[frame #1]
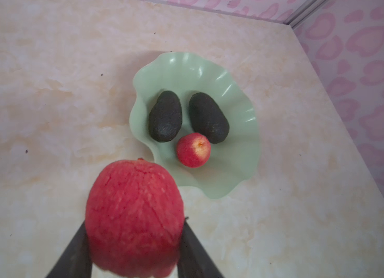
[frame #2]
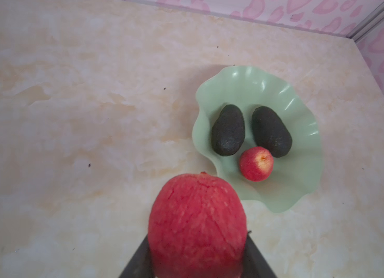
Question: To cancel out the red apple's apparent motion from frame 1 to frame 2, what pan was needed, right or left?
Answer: right

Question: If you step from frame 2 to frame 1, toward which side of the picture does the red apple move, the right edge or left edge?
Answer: left edge

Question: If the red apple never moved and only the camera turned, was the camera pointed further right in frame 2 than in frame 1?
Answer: no

